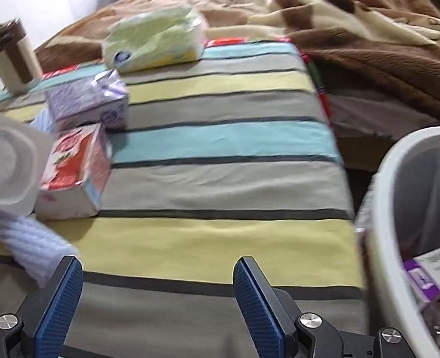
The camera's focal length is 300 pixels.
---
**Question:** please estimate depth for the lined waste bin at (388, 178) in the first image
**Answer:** The lined waste bin at (388, 178) in the first image sits about 7.1 inches away.

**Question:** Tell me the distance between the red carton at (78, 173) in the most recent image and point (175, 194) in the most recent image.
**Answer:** I'd say 2.7 inches.

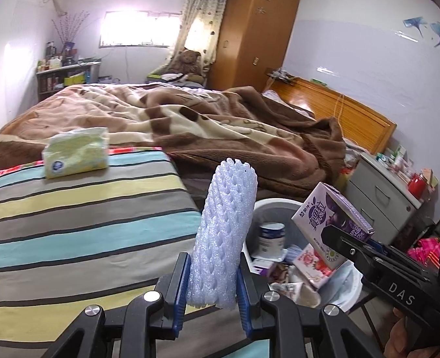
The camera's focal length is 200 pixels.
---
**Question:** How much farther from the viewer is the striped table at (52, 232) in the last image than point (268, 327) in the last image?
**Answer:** 5.4 inches more distance.

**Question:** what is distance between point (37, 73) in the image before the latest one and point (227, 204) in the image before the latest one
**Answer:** About 17.5 inches apart.

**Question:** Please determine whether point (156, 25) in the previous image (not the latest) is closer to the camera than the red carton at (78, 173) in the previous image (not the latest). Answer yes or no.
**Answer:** No.

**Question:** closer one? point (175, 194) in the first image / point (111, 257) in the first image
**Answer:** I'd say point (111, 257) in the first image.

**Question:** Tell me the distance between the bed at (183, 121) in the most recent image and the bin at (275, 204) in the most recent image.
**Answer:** Straight line: 18.7 inches.

